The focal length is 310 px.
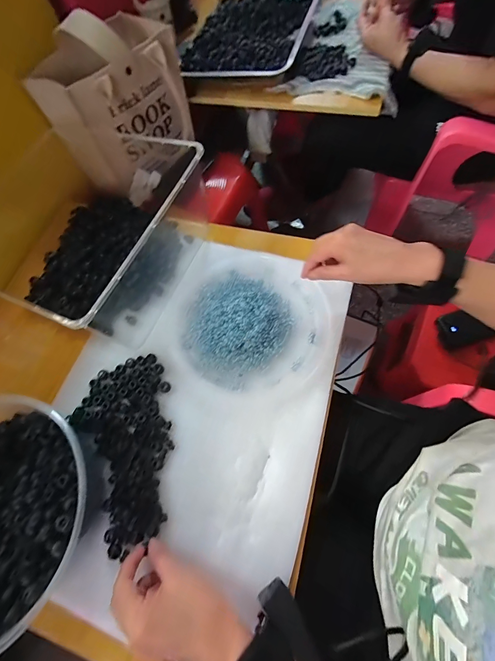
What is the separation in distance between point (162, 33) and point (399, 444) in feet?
2.59

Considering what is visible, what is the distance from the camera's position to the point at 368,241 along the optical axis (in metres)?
0.37

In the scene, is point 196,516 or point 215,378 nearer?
point 196,516

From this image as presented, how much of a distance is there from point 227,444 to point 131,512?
14.4cm

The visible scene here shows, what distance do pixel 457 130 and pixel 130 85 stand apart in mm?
642

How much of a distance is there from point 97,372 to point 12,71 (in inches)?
30.11

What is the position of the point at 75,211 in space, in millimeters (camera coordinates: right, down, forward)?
(-337, -233, 592)

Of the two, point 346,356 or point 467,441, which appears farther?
point 346,356

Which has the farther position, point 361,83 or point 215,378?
point 361,83

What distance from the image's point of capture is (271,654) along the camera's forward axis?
0.31 meters

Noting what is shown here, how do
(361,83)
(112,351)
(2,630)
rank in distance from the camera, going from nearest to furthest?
(2,630)
(112,351)
(361,83)

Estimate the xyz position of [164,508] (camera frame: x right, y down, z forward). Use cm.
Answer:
(-10.8, 23.0, 40.6)

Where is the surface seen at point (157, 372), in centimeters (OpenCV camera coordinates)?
(-13.8, 6.4, 47.1)

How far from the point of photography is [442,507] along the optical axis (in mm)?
277

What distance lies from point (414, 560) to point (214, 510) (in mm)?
226

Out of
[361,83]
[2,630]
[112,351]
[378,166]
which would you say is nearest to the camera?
[2,630]

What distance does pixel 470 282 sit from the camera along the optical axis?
344 millimetres

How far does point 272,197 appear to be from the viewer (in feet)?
3.99

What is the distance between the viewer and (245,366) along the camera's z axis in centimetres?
45.7

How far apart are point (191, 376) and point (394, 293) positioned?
31.5cm

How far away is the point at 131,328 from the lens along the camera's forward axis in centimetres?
50.8

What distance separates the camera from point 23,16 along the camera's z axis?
0.63 metres

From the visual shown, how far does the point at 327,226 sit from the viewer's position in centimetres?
124.3
